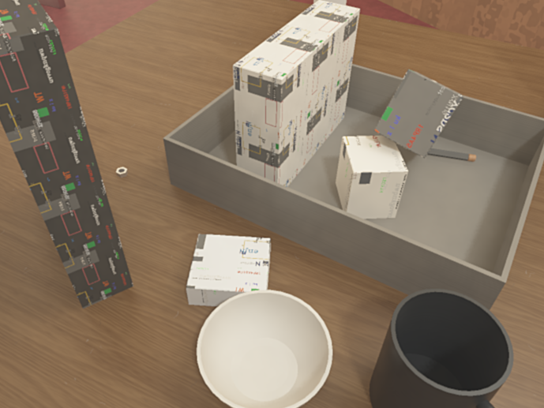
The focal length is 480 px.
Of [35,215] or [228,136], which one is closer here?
[35,215]

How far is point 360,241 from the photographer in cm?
49.8

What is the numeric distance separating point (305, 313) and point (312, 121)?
0.270 metres

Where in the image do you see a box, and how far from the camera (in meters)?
(418, 113), 0.528 meters

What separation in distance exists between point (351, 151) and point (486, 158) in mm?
241

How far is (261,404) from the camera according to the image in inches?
16.30

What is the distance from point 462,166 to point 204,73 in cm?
46.0

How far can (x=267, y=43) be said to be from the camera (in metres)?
0.543

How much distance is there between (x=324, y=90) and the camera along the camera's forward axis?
0.613 meters

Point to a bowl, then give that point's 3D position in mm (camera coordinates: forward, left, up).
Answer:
(264, 353), at (453, 7, -141)

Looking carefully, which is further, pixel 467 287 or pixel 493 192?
pixel 493 192

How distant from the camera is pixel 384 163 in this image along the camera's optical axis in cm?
54.2

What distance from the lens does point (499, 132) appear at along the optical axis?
0.659 m

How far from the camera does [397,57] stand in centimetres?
89.7

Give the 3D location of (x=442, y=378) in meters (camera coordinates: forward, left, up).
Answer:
(0.440, -0.155, -0.159)

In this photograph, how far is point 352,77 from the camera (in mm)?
728

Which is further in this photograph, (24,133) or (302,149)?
(302,149)

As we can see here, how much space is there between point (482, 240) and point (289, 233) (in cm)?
22.7

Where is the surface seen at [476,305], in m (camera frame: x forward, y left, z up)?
(0.380, -0.161, -0.080)
